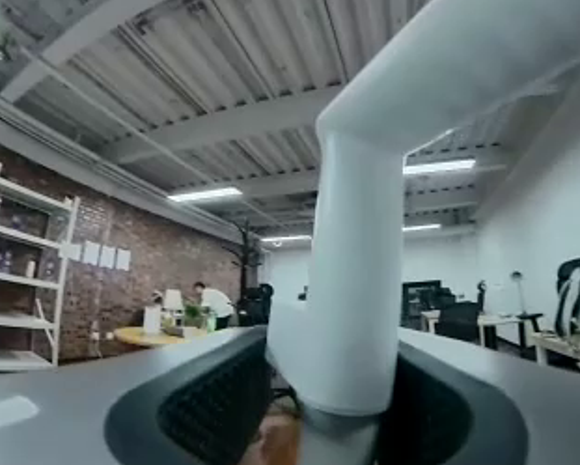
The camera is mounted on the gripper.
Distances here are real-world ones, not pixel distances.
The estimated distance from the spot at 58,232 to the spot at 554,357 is 5.31 meters.
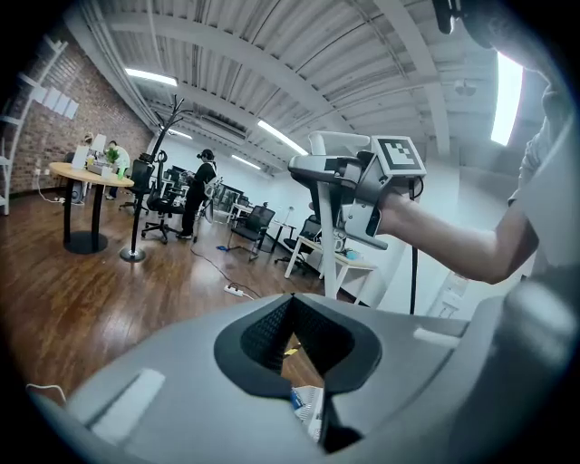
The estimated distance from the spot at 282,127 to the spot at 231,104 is 1.36 meters.
